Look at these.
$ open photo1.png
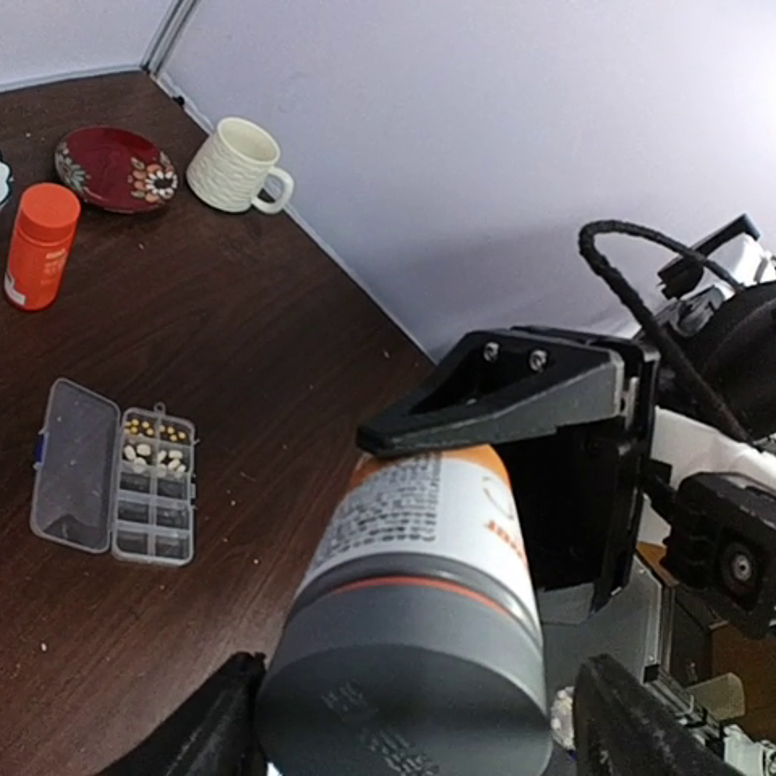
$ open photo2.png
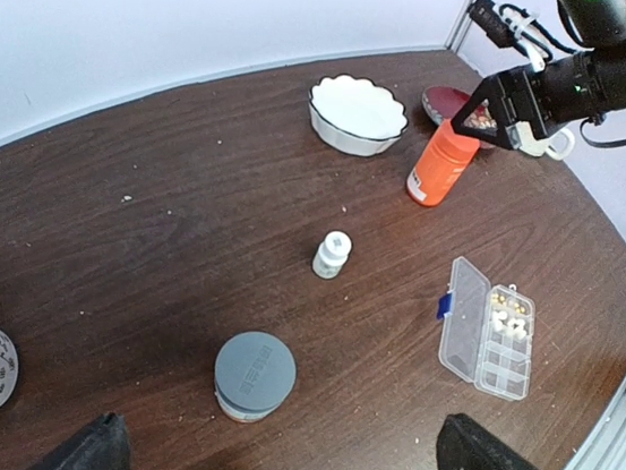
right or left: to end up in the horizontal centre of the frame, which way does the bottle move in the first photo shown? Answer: Right.
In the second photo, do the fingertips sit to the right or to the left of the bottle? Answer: Left.
